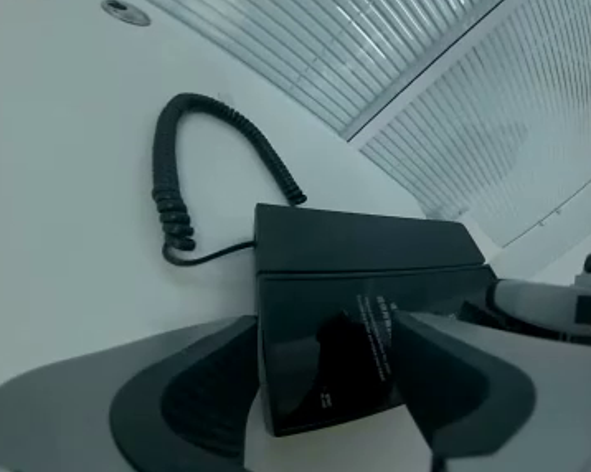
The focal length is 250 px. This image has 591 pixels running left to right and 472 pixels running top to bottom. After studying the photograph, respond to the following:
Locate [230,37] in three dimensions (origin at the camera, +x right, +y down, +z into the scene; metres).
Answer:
(-0.119, -0.329, 0.337)

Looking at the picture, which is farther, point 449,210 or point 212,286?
point 449,210

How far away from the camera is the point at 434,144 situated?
1.727 feet

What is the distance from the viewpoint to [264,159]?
0.745ft

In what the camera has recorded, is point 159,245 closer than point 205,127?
Yes

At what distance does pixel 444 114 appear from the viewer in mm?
463

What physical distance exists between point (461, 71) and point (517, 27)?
17.5cm

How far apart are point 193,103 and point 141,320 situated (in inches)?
6.88

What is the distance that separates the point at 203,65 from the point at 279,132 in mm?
129

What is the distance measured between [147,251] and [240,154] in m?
0.127

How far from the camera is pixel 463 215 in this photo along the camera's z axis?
0.737m

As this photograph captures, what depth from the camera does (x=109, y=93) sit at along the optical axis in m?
0.144

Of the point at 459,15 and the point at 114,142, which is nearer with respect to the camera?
the point at 114,142

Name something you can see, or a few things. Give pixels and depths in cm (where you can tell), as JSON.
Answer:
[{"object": "round cable grommet", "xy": [124, 14]}, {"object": "phone", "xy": [345, 312], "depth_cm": 10.6}]

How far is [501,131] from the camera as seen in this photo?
49.9cm

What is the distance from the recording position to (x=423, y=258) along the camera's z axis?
0.422 ft

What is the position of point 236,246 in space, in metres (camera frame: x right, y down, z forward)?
(-0.036, 0.007, 0.153)

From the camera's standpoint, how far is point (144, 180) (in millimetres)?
137
